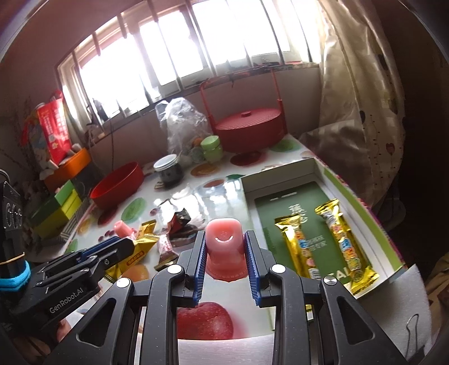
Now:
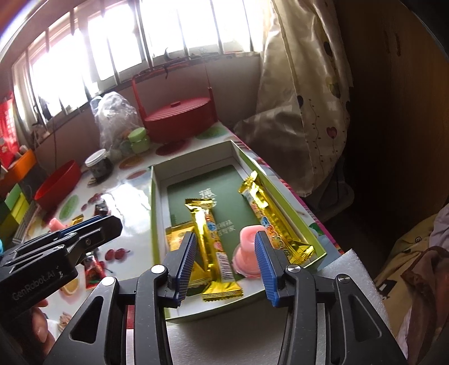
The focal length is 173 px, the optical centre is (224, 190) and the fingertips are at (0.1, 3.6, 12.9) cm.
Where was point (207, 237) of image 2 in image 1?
[300, 256]
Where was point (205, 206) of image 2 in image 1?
[295, 223]
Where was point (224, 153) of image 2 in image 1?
[306, 169]
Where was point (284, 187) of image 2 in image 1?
[364, 207]
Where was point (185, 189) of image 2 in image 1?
[274, 203]
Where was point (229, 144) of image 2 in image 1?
[313, 161]
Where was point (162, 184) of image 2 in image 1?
[249, 196]
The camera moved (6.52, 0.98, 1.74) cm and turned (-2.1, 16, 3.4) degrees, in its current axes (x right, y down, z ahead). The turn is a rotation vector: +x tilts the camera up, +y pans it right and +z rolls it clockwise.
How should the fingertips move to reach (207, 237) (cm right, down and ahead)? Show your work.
In image 1: (300, 256)
Lens distortion: too large to triangulate
Estimated depth ≈ 17.1 cm
Right of the camera ≈ -1.7 cm
Down from the camera ≈ 4.8 cm
From the fingertips = (right, down, depth) - fingertips = (-1.7, 4.8, 17.1) - (0.1, 3.6, 12.9) = (-1.8, 1.2, 4.2) cm
Would the fingertips close on that exact spot? no
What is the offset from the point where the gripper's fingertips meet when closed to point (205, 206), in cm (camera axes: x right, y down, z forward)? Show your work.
In image 1: (295, 223)
Lens distortion: too large to triangulate
Estimated depth ≈ 21.3 cm
Right of the camera = (x - centre x) * depth / focal length = (205 - 224) * 21.3 / 173 = -2.3 cm
Down from the camera = (y - centre y) * depth / focal length = (206 - 190) * 21.3 / 173 = 2.0 cm
From the fingertips = (right, down, depth) - fingertips = (-2.3, 2.0, 21.3) - (0.1, 3.6, 12.9) = (-2.4, -1.6, 8.4) cm
Would the fingertips close on that exact spot? no
